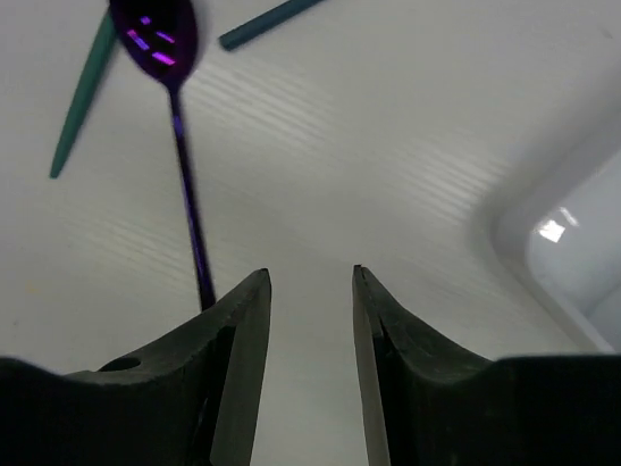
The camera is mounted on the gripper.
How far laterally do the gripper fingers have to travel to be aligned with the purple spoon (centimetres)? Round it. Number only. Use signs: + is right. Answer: -7
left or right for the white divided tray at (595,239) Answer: right
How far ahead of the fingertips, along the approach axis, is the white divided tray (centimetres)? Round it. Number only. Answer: 6
